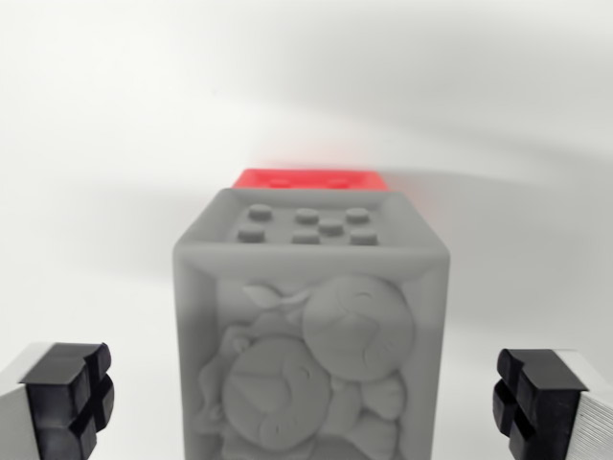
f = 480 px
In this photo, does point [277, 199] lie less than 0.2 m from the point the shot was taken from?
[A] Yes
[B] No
[A]
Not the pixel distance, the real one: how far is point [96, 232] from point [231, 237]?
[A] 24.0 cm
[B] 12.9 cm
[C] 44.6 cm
[B]
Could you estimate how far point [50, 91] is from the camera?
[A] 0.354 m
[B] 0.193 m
[B]
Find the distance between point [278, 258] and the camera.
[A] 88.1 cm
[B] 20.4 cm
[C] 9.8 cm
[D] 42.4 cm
[C]
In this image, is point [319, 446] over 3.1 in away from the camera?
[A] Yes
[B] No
[A]
